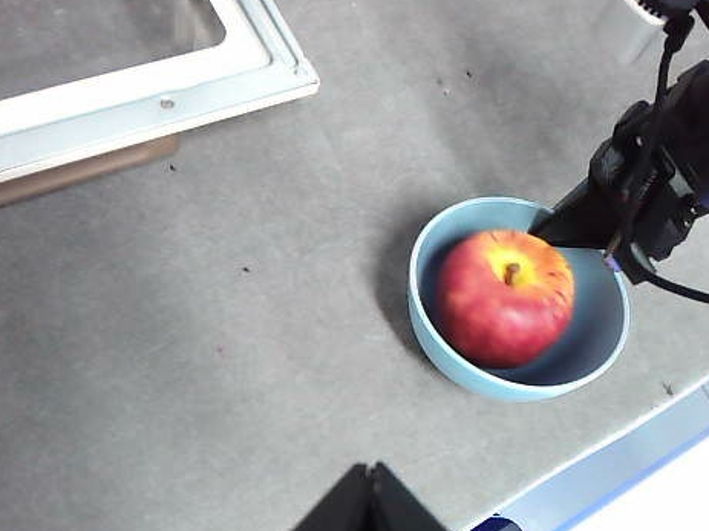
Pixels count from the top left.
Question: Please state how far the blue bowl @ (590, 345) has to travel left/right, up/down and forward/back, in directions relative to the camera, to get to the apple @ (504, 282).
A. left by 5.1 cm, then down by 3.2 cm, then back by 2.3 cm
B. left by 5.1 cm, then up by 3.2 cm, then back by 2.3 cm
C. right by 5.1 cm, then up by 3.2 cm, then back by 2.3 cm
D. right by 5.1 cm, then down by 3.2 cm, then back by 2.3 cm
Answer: B

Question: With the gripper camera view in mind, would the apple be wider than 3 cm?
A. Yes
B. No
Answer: A

